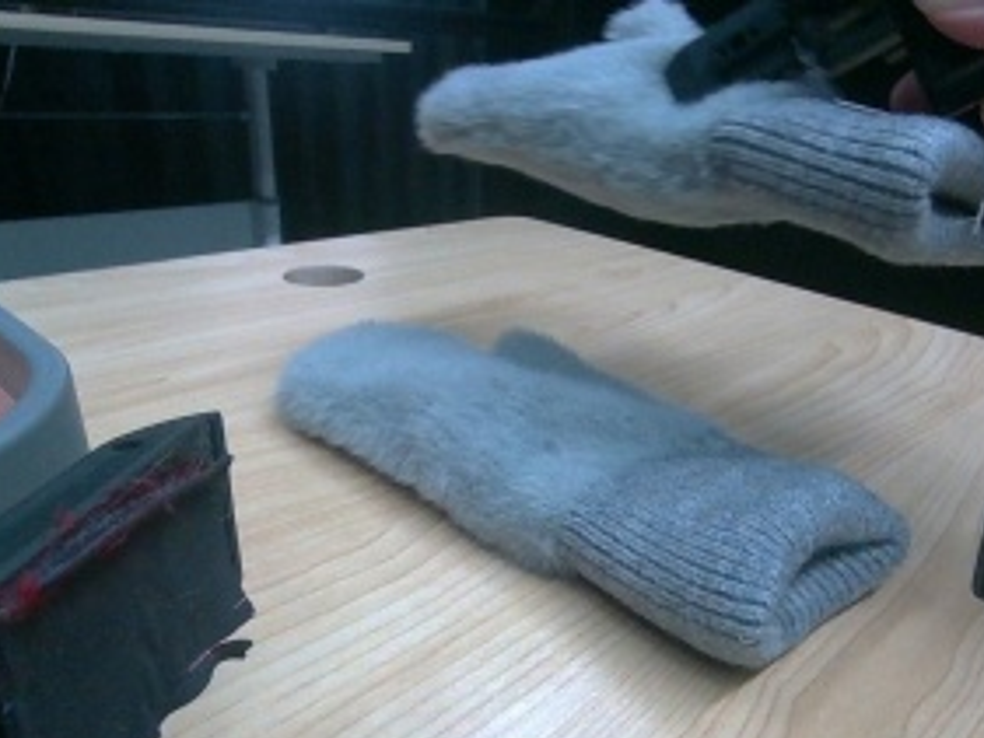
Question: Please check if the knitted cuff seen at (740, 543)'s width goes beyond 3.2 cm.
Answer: Yes

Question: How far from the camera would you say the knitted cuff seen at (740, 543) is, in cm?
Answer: It's 18.1 cm away.

